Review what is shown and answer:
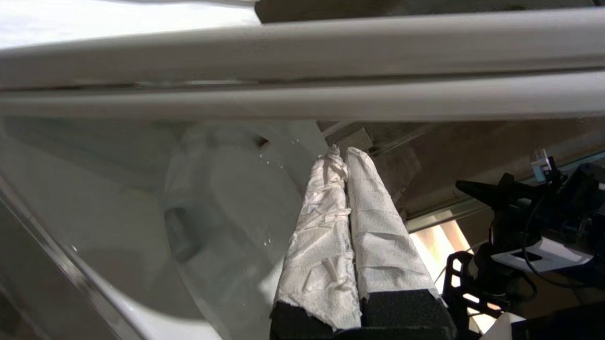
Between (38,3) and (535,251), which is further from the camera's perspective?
(535,251)

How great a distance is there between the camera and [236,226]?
21.53 inches

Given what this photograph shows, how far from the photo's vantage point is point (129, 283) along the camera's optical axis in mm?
265

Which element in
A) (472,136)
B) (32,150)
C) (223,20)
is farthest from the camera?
(472,136)

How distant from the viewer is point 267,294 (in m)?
0.52

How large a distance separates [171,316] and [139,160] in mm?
139

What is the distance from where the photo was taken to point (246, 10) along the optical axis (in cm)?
52.3

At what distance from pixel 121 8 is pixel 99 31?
4.4 centimetres

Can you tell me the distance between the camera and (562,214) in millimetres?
526

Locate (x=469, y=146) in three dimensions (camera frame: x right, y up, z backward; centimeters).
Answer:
(78.2, 10.9, -158.7)

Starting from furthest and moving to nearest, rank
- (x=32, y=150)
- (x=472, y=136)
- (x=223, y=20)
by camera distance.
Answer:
(x=472, y=136) → (x=223, y=20) → (x=32, y=150)

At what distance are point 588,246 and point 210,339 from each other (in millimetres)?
585

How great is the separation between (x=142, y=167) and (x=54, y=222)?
8.3 cm

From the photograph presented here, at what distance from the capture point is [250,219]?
0.55m

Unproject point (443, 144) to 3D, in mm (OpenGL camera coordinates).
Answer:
(688, 123, -1660)

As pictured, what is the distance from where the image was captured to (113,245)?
268 mm

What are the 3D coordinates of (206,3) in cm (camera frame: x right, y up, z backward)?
(-12.6, 21.8, -45.5)

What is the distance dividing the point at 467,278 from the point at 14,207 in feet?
2.35

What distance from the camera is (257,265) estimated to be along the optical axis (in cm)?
53.8

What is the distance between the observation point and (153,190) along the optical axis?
0.31 meters

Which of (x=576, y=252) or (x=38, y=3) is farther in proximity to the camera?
(x=576, y=252)

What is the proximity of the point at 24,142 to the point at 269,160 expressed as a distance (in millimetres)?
320

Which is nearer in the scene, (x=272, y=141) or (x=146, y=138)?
(x=146, y=138)
